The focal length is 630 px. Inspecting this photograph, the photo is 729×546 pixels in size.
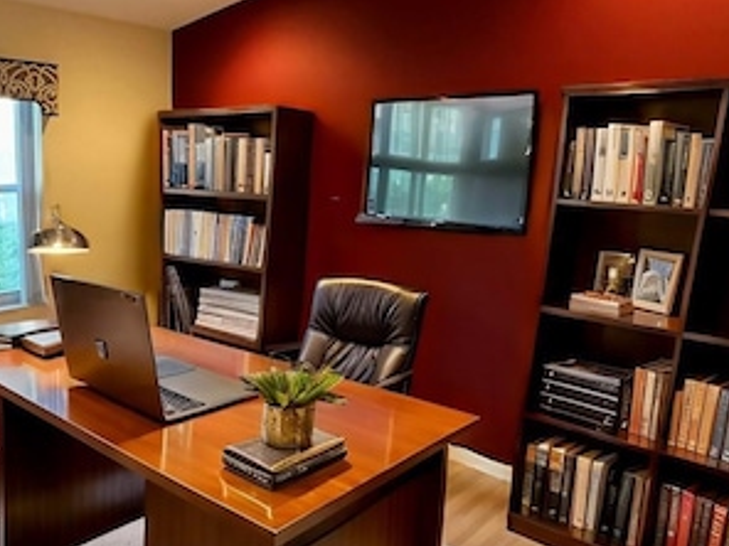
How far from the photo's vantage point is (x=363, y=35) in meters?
3.14

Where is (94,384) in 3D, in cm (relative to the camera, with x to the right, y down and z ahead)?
(-73, 30, 162)

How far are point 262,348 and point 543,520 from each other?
162 cm

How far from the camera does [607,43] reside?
258 centimetres

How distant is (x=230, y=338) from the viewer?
359 cm

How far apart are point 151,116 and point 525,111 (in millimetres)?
2380

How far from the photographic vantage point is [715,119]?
235cm

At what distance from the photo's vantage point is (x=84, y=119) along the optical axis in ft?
11.6

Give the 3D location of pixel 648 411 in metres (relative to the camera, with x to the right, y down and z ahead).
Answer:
(0.98, 0.48, 2.37)

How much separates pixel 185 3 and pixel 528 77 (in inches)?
78.6

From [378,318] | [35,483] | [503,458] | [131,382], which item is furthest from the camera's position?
[503,458]

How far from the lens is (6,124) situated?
3351 mm

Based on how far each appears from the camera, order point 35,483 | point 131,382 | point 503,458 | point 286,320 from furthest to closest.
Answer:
point 286,320 → point 503,458 → point 35,483 → point 131,382

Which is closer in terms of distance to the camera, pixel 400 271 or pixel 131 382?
pixel 131 382

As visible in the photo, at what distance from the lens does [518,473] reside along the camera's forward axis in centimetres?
262

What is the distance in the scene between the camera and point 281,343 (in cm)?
359

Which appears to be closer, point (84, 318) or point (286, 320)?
point (84, 318)

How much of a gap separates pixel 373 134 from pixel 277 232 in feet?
2.40

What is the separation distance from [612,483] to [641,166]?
3.83 ft

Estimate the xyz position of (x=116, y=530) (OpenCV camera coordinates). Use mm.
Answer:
(-894, 913, 2198)

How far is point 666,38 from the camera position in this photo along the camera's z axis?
2.47 metres

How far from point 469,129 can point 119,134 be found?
7.15 feet

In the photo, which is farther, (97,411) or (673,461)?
(673,461)
